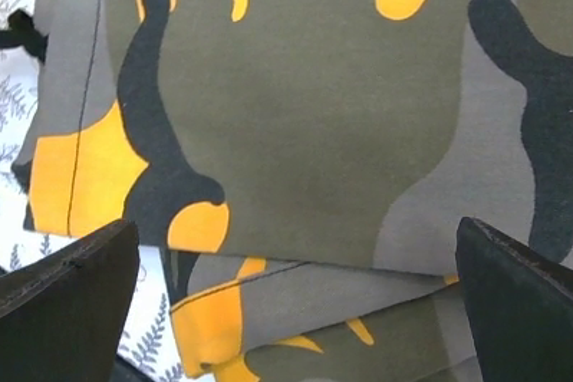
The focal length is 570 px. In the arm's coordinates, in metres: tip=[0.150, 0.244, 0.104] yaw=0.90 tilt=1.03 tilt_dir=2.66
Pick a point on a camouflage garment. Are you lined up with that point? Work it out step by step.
Camouflage garment: at (345, 32)
Where the gripper would land if lowered straight down: (348, 233)
Gap right in the picture ≈ 0.001 m
Gap up in the picture ≈ 0.072 m
Picture right, in the arm's axes = (cos(yaw), sin(yaw)) = (cos(0.90), sin(0.90)) = (0.622, 0.783)
Picture up, in the arm's axes = (-sin(yaw), cos(yaw)) = (-0.783, 0.622)
Move = gap right · picture right + gap up · picture up = 0.001 · (0.622, 0.783) + 0.072 · (-0.783, 0.622) = (-0.056, 0.046) m
New position = tip + move = (0.150, 0.244) + (-0.056, 0.046) = (0.094, 0.290) m
Distance to move = √((-0.056)² + 0.046²) = 0.072 m
Lined up (within 0.02 m)? 0.072 ≥ 0.02, so no
